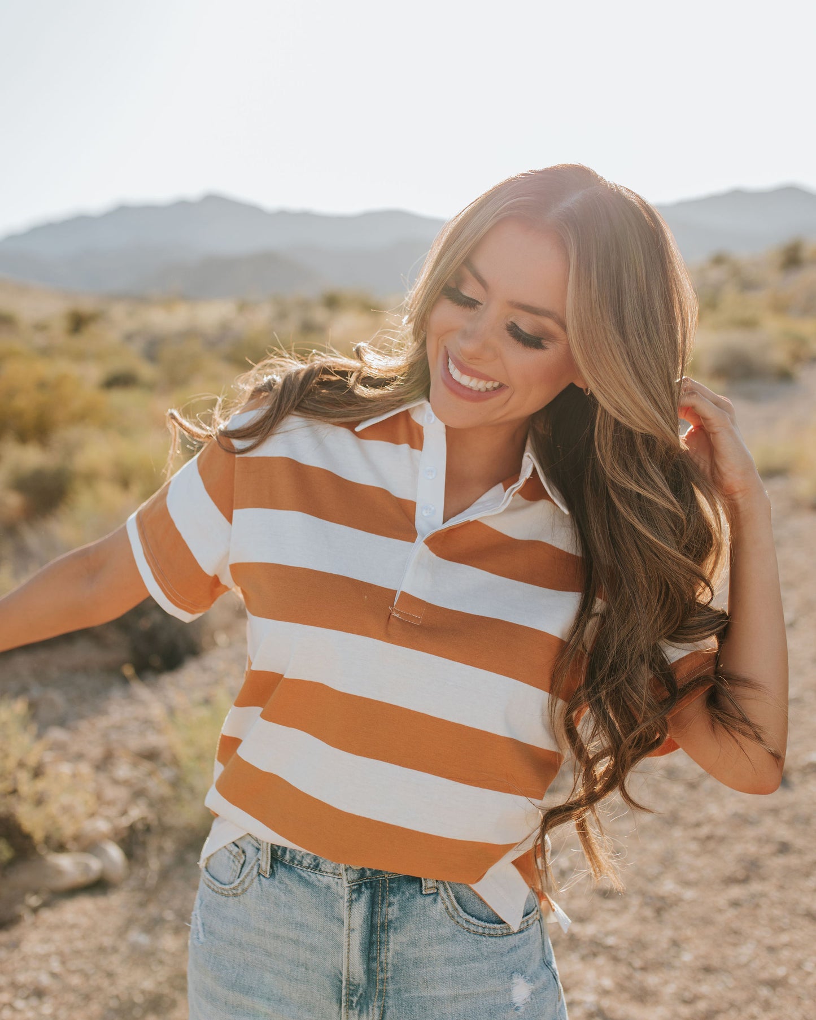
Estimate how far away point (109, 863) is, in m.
3.28
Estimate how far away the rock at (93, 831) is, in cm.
337.1
